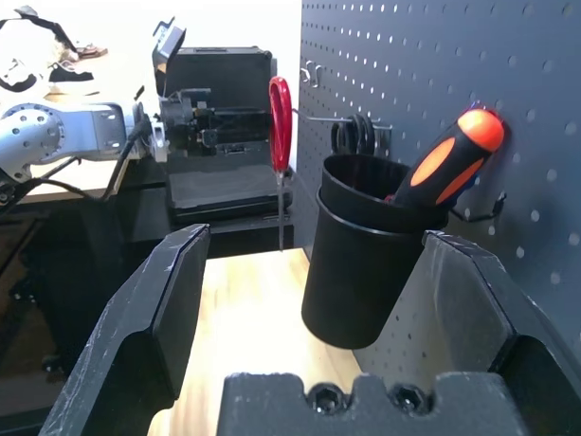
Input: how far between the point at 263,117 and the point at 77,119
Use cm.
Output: 17.0
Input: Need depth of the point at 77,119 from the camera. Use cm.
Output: 31.5
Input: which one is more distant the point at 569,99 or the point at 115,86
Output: point at 115,86
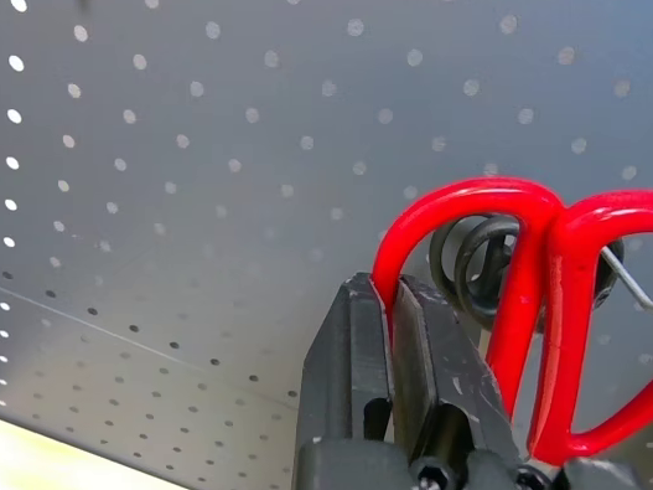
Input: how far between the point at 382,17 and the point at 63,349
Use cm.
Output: 25.2
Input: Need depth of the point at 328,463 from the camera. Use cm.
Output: 5.9
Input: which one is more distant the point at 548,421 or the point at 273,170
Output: point at 273,170
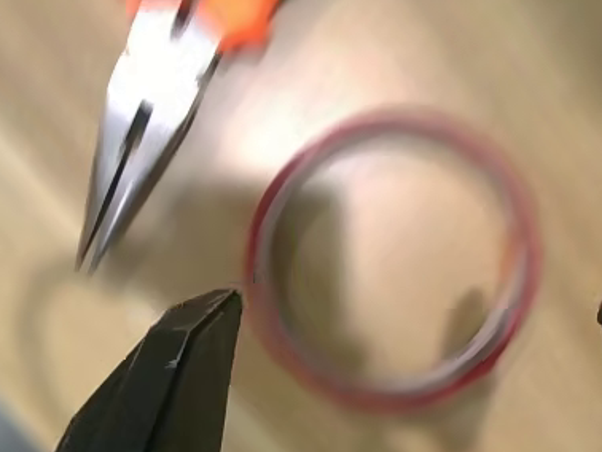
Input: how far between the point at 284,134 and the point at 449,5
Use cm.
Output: 6.3
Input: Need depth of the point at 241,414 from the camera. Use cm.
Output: 19.2
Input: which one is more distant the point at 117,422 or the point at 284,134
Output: point at 284,134
